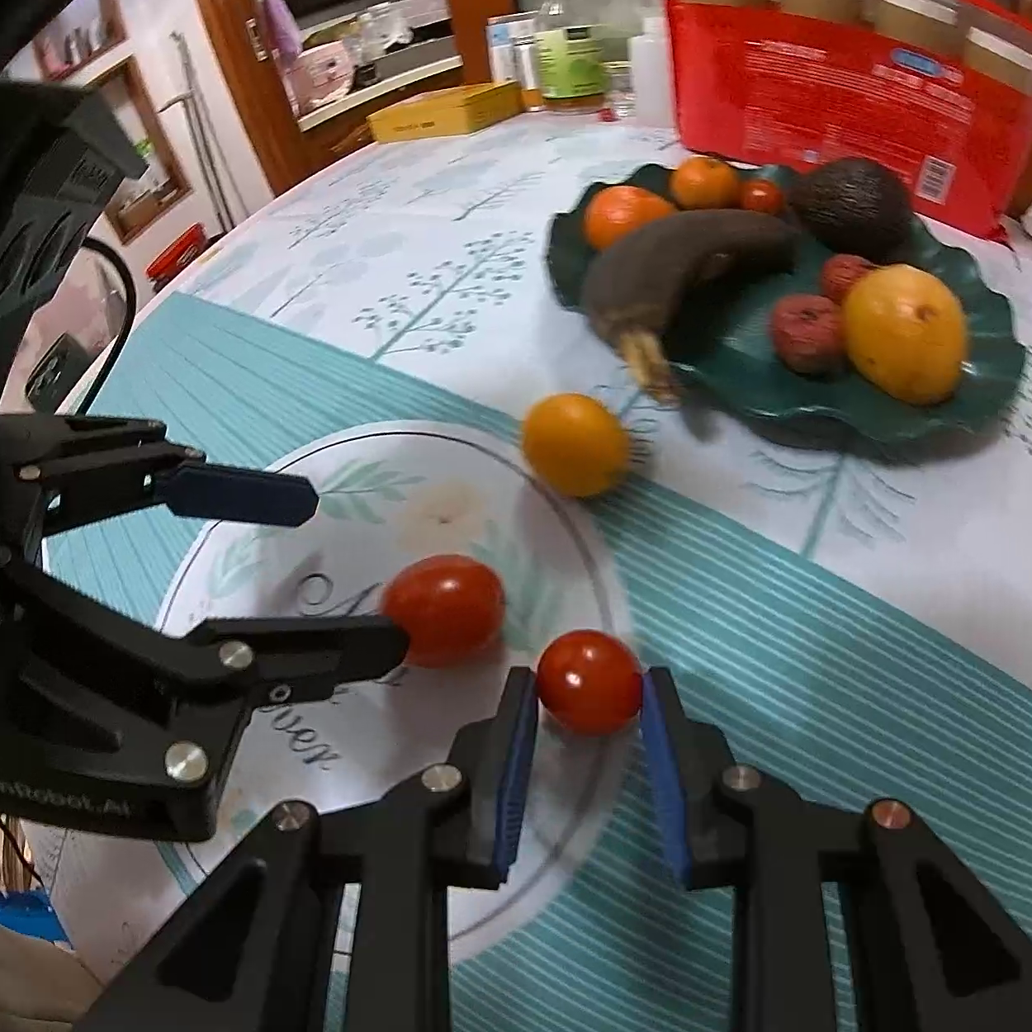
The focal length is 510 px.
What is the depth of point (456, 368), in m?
0.20
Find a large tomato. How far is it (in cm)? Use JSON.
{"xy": [442, 599], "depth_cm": 12.7}
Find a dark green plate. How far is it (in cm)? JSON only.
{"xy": [991, 378], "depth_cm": 15.4}
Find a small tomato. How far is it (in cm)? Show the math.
Position in the image: (588, 683)
Edge pixels: (589, 629), (589, 736)
Size in the image = 736 - 629 = 107 px
Actual size ~ 2.7 cm
Depth = focal length * actual size / size in the image = 510 * 2.7 / 107 = 12.9 cm
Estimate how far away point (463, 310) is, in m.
0.23
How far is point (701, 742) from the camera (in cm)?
9.1
